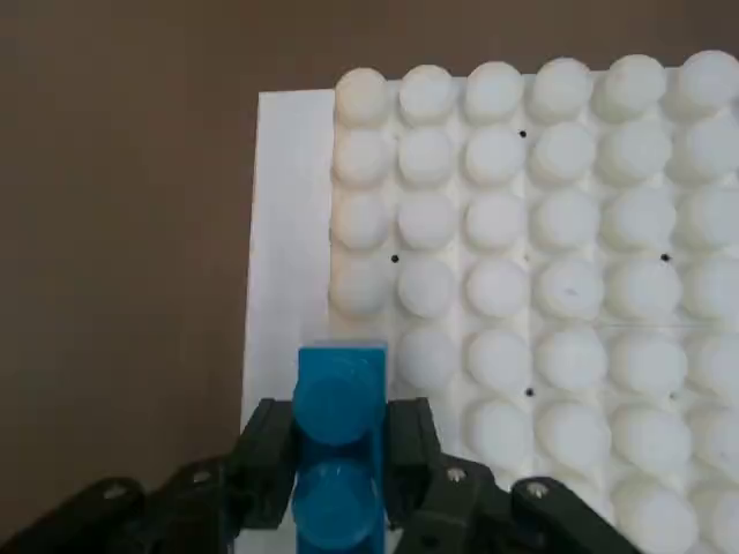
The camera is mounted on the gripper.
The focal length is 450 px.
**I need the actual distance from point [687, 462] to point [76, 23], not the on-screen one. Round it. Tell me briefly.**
Going straight from point [687, 462] to point [76, 23] covers 0.40 m.

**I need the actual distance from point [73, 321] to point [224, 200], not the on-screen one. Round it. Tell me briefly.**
Going straight from point [73, 321] to point [224, 200] covers 0.11 m.

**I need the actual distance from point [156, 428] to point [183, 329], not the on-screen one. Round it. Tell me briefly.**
Going straight from point [156, 428] to point [183, 329] covers 0.05 m.

